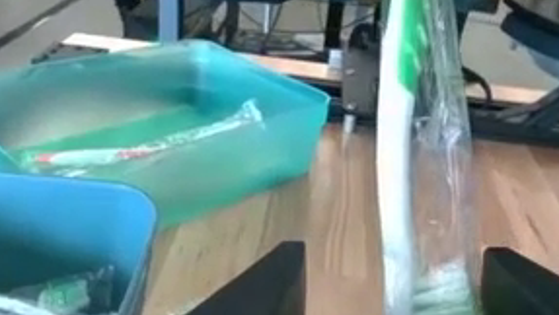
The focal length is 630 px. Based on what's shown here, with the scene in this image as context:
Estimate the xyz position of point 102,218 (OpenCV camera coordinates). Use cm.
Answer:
(-9.6, 3.4, 35.3)

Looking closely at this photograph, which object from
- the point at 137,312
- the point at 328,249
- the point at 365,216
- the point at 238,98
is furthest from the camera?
the point at 238,98

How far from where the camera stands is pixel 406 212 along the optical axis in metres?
0.107

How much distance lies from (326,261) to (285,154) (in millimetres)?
122

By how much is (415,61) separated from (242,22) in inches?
102.58

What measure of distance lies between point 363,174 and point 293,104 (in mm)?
88

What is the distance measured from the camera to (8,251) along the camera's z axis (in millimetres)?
364

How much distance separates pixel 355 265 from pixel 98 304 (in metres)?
0.175

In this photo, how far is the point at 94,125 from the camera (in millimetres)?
593

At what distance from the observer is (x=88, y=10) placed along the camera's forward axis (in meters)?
4.060

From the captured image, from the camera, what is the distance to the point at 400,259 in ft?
0.345

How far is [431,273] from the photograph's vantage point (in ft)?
0.334

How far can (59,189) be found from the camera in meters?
0.349

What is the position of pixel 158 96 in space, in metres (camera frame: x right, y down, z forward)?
(-0.117, -0.060, 0.637)

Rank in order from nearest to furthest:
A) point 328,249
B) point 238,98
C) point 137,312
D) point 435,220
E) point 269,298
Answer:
point 269,298 → point 435,220 → point 137,312 → point 328,249 → point 238,98

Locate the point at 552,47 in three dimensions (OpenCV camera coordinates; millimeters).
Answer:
(1154, -466, 2579)

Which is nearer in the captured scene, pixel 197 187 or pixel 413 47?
pixel 413 47

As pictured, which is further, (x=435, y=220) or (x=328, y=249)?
(x=328, y=249)

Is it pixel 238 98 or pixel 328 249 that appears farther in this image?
pixel 238 98

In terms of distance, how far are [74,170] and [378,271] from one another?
0.797ft

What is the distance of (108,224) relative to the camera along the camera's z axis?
0.354 metres

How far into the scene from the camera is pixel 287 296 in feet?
0.279

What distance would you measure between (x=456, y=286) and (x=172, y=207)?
1.243 feet
